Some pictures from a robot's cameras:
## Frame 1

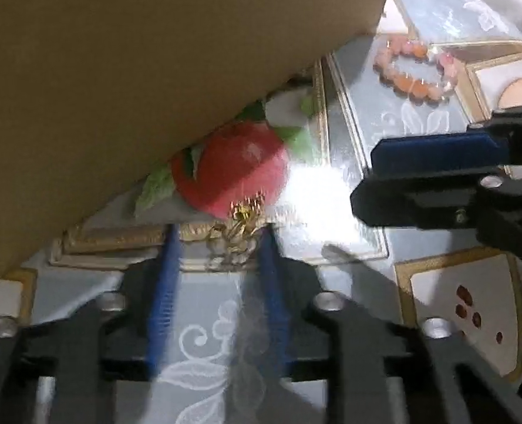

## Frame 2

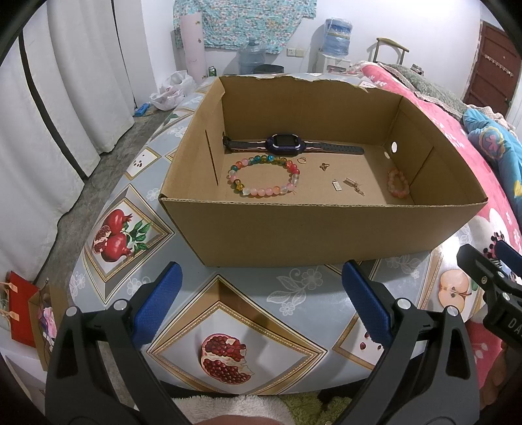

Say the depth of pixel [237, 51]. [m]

It's about 1.492 metres away.

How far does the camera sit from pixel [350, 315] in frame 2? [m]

Maybe 0.166 metres.

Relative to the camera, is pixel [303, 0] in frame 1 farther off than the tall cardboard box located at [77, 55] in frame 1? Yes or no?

yes

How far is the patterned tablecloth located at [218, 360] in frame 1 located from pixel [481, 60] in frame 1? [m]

Approximately 0.233 metres.

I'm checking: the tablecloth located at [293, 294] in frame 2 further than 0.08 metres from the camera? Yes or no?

yes

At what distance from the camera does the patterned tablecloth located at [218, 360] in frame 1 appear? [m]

Maybe 0.118 metres.

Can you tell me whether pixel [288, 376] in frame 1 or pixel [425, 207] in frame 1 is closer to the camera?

Pixel [288, 376] in frame 1 is the nearer one.

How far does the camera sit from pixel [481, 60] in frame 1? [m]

The camera is 0.195 metres from pixel [481, 60] in frame 1.

